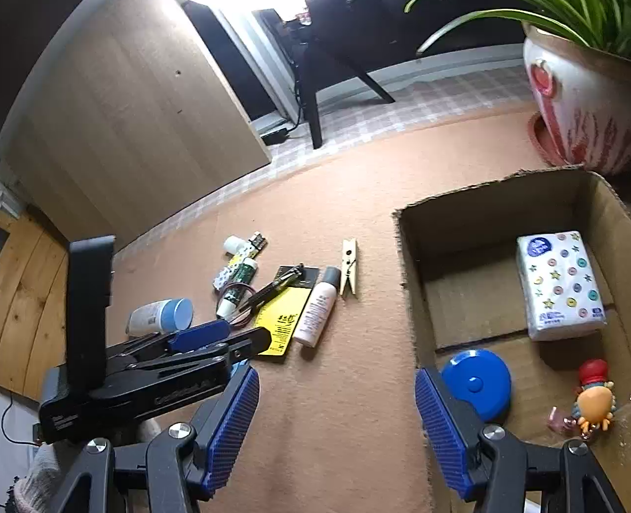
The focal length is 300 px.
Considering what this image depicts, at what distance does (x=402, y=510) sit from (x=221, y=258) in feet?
1.09

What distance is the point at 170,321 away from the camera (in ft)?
1.04

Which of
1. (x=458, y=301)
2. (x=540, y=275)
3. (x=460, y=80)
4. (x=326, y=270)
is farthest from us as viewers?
(x=460, y=80)

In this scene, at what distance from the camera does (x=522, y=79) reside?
0.34 m

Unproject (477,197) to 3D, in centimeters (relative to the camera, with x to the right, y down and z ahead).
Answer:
(11.3, -4.4, 19.1)

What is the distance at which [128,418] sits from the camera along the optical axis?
117 mm

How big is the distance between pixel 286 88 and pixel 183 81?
172mm

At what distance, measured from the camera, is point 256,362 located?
264 millimetres

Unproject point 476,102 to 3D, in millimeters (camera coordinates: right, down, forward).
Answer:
(219, -225, 348)

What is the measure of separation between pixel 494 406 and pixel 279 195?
0.34 metres

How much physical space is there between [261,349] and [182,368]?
67 mm

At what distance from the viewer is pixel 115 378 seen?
130 mm

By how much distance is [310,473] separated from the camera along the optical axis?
186 millimetres

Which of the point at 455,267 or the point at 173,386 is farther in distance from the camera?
the point at 455,267

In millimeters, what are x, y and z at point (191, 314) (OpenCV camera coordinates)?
(-148, 65, 337)

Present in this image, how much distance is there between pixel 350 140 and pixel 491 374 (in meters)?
0.34

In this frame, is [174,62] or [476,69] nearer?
[174,62]

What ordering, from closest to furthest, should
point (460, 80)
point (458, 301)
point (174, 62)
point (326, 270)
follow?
1. point (458, 301)
2. point (326, 270)
3. point (174, 62)
4. point (460, 80)

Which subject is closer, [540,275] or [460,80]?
[540,275]

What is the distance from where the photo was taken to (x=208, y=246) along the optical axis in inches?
15.93

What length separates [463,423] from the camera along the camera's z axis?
7.1 centimetres

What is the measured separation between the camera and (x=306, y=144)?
17.61 inches

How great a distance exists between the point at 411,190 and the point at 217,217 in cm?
27.9
